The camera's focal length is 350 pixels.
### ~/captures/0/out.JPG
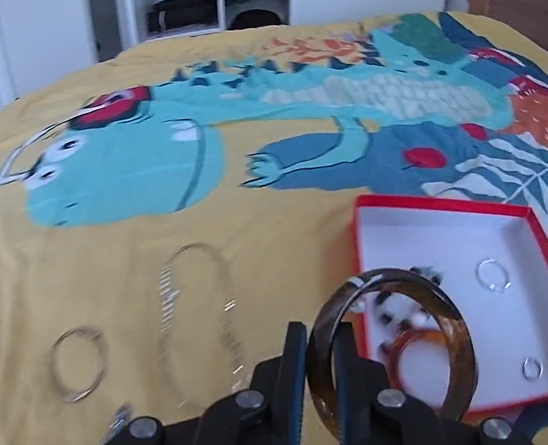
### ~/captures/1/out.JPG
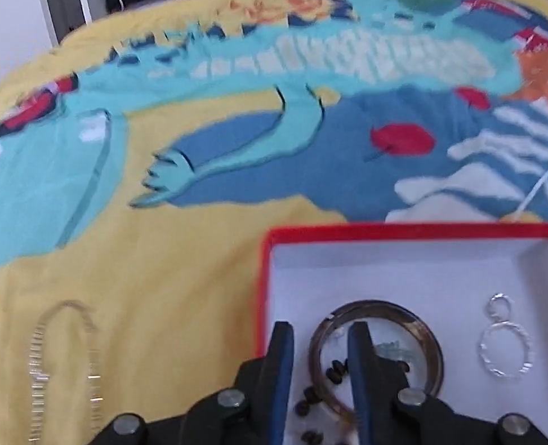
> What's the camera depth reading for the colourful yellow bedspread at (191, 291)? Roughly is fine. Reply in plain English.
The colourful yellow bedspread at (191, 291) is at a depth of 22 centimetres.
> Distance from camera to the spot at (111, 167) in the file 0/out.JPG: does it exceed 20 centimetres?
Yes
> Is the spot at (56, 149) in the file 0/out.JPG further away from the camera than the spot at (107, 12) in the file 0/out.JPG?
No
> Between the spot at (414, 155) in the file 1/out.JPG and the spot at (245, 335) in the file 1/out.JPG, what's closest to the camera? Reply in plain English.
Between the spot at (414, 155) in the file 1/out.JPG and the spot at (245, 335) in the file 1/out.JPG, the one more in the foreground is the spot at (245, 335) in the file 1/out.JPG.
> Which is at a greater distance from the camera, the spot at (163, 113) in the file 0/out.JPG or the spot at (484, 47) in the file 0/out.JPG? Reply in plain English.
Between the spot at (163, 113) in the file 0/out.JPG and the spot at (484, 47) in the file 0/out.JPG, the greater distance from the camera belongs to the spot at (484, 47) in the file 0/out.JPG.
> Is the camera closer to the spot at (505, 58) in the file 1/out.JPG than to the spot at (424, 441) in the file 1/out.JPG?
No
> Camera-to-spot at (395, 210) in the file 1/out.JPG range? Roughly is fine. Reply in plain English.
The distance from the camera to the spot at (395, 210) in the file 1/out.JPG is 24 centimetres.
